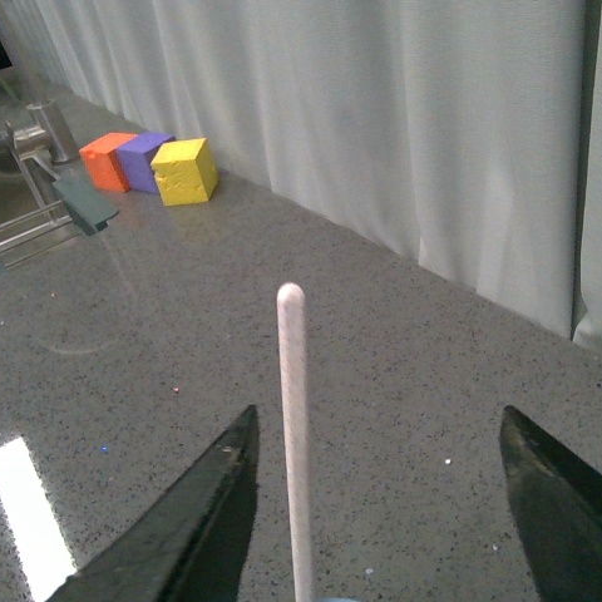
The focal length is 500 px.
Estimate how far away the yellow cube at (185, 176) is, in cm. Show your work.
Actual size ≈ 7.9 cm
Endpoints: (175, 142), (194, 202)
Size in pixels = √((194 − 175)² + (202 − 142)²) = 63 px
Distance from the camera = focal length × actual size ÷ size in pixels = 500 × 7.9 ÷ 63 = 62.7 cm
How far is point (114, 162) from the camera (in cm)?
67.0
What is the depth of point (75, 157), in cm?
81.5
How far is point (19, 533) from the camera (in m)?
0.316
